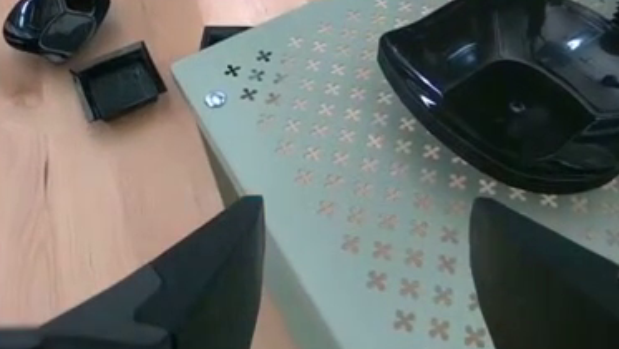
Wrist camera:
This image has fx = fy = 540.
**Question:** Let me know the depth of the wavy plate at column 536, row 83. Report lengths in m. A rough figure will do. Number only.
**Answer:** 0.19

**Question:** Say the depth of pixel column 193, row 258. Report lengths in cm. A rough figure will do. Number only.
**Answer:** 8

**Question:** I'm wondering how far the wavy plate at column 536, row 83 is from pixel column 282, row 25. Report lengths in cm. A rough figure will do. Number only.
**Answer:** 12

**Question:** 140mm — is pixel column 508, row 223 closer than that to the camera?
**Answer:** yes

